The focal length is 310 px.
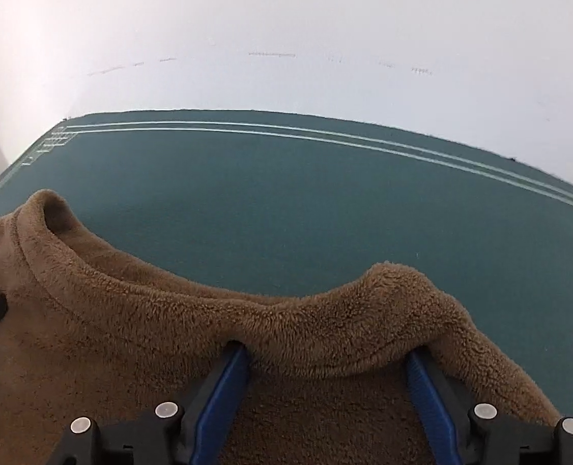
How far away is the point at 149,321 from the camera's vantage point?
0.379ft

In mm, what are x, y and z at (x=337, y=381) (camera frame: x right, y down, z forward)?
(18, 56, 108)

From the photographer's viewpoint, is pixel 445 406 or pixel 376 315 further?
pixel 376 315

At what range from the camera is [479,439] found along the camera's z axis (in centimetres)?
5.3

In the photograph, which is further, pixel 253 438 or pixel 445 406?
pixel 253 438

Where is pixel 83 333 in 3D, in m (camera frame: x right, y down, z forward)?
(-0.104, 0.047, 0.128)

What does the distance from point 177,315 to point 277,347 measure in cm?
4.0

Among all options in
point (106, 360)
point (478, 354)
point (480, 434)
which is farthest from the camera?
point (106, 360)

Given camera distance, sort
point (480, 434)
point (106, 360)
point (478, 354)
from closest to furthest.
point (480, 434)
point (478, 354)
point (106, 360)

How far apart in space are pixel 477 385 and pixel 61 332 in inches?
7.38

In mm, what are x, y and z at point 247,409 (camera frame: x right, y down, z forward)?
(-16, 67, 106)

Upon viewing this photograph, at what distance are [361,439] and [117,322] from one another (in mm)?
111

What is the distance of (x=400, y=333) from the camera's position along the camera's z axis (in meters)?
0.093

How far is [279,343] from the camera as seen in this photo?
102 millimetres

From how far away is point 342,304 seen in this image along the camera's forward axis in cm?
10.1

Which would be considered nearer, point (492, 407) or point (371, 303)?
point (492, 407)

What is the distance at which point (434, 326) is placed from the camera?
0.294ft

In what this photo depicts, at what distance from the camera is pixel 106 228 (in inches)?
8.59

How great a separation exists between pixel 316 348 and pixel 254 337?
0.071 feet

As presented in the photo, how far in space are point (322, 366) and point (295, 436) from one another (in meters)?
0.030

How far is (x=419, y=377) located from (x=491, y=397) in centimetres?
2.6

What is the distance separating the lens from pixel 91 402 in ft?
0.359

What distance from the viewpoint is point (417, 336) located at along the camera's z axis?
9.1 cm
